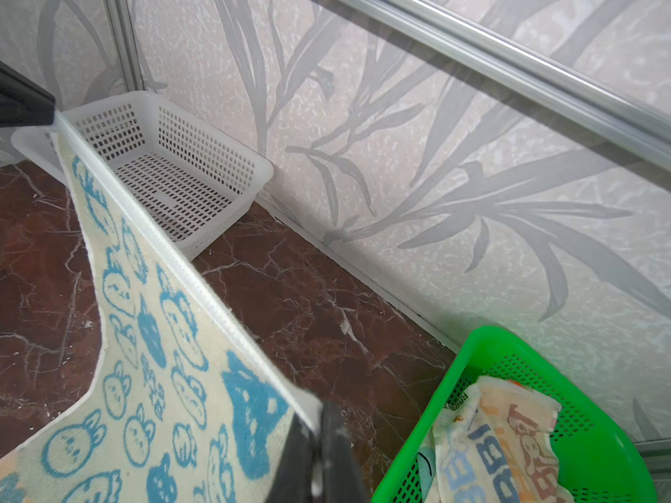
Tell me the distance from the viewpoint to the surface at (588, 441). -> 444 millimetres.
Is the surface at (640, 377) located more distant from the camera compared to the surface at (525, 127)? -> Yes.
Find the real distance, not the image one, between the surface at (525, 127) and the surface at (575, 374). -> 386 millimetres.
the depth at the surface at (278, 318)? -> 477 millimetres.
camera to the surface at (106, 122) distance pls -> 518 millimetres.
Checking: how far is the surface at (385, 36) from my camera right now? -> 371 millimetres.
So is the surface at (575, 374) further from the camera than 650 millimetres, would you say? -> No.
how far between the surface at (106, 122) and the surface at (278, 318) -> 490 millimetres.
